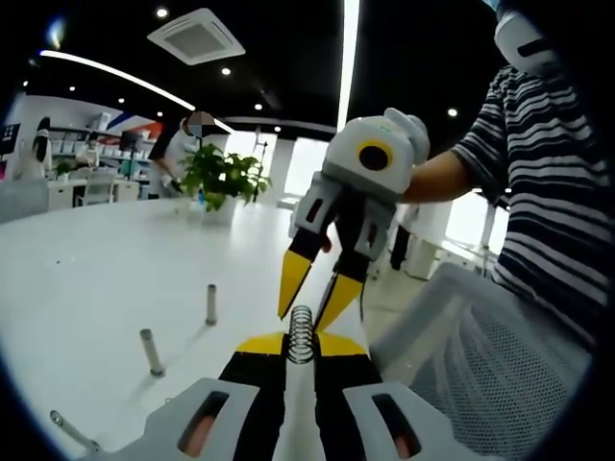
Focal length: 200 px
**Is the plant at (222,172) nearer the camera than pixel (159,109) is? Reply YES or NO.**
YES.

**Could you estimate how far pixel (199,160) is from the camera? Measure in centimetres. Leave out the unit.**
73.1

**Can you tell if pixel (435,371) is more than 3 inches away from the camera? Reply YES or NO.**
YES.

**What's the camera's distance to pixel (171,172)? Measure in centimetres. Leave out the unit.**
119.2

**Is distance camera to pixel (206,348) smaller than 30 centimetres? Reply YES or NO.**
YES.

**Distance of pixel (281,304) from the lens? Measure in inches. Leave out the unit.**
5.3

